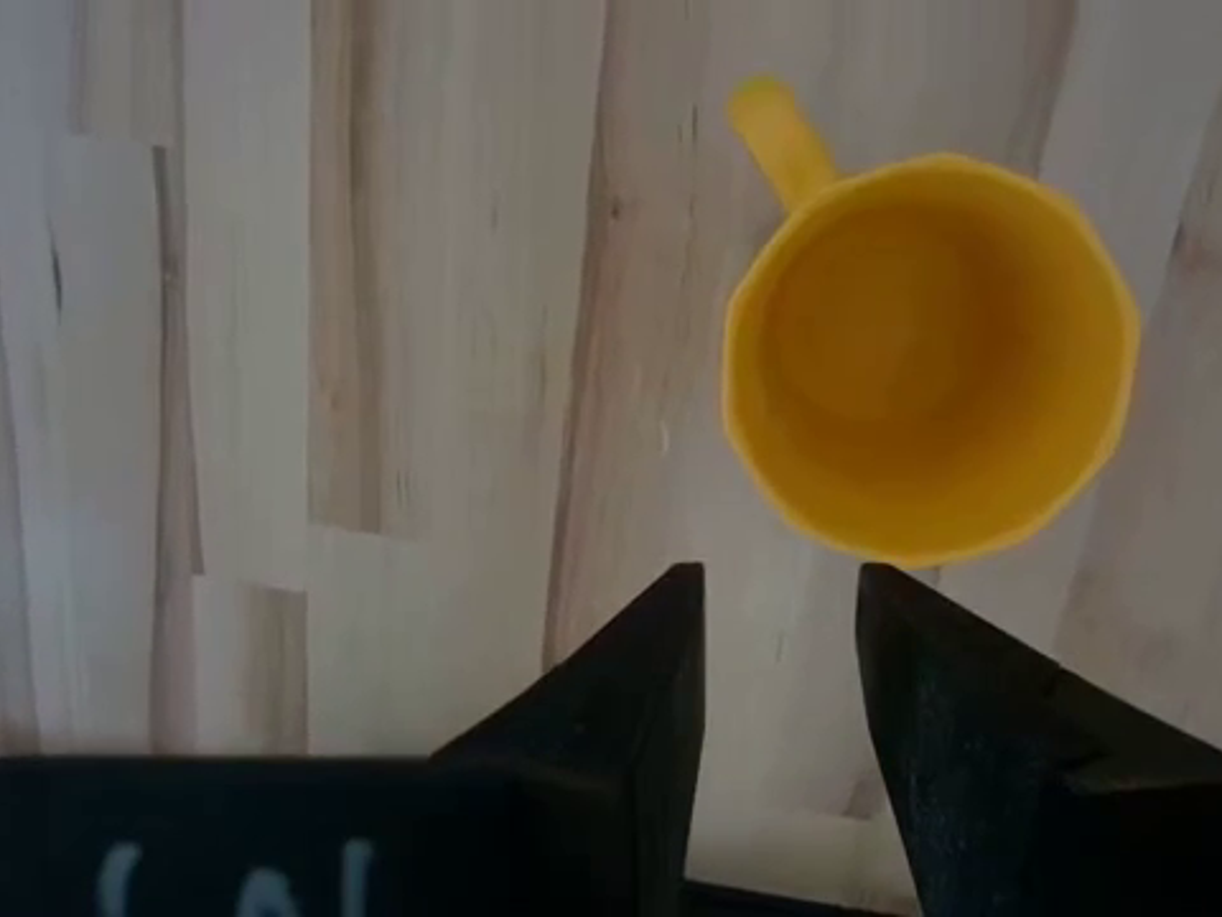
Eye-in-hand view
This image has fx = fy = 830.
From which side should air be blown at the yellow-orange mug to move it toward the photo's middle, left or right?
right
With y pointing up, when moving the mouse from the yellow handle to the yellow-orange mug, is the vertical offset negative or positive?
negative
Which of the yellow-orange mug or the yellow handle survives longer if the picture is cropped downward from its top?
the yellow-orange mug
Would taping a card over the right half of the image leave the yellow-orange mug mostly uncovered?
no
